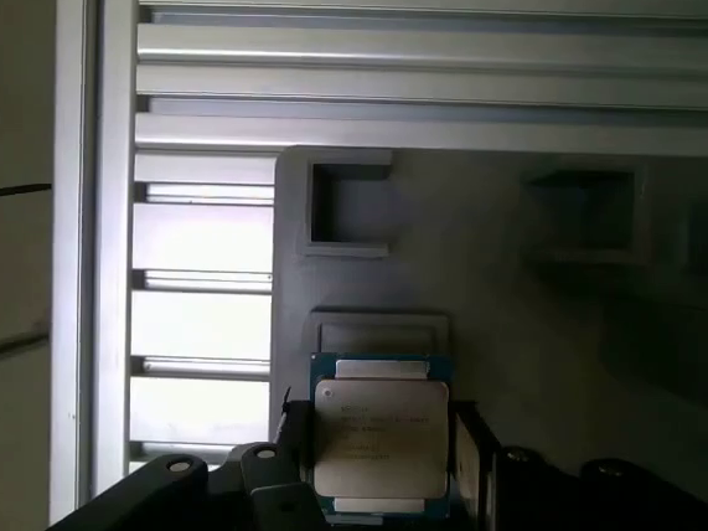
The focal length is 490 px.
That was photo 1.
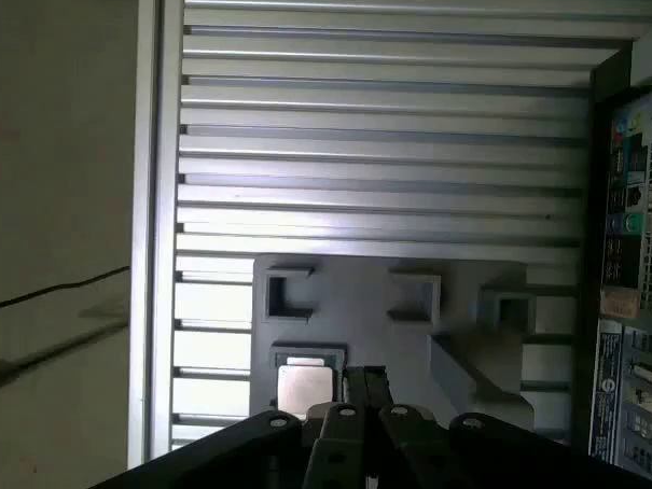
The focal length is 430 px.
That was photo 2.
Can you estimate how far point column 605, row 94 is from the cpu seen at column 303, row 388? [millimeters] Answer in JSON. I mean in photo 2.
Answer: {"value_mm": 311}
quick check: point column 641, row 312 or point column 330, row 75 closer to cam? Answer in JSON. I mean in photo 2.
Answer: {"value": "point column 641, row 312"}
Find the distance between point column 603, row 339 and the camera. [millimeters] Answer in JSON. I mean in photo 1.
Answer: {"value_mm": 215}
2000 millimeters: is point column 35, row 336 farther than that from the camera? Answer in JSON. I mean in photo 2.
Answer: {"value": false}
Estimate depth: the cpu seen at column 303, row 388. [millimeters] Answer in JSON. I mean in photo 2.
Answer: {"value_mm": 324}
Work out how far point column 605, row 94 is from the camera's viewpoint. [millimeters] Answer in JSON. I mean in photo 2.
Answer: {"value_mm": 306}
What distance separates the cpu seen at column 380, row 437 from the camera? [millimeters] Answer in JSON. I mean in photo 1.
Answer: {"value_mm": 153}
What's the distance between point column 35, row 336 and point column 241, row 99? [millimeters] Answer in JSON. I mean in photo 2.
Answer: {"value_mm": 1190}
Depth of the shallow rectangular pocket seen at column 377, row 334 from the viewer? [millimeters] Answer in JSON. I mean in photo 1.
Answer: {"value_mm": 203}
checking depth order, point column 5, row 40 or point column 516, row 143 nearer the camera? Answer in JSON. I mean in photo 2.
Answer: {"value": "point column 516, row 143"}
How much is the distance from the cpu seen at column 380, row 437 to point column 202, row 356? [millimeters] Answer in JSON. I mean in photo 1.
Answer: {"value_mm": 103}
